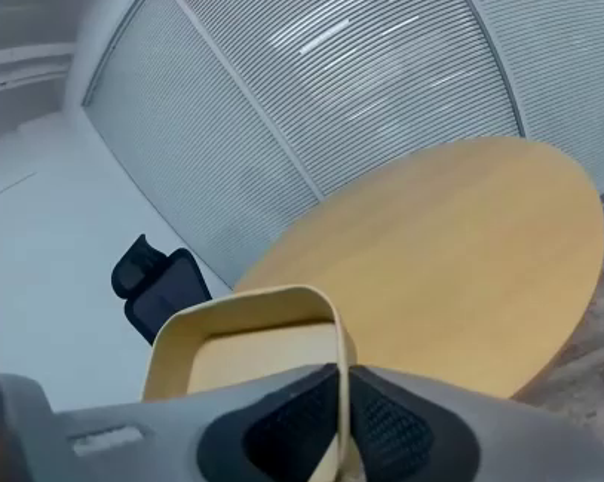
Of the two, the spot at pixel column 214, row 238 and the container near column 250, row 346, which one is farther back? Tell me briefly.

The more distant is the spot at pixel column 214, row 238.

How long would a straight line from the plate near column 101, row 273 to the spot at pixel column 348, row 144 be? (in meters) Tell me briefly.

I don't see any plate in this image.

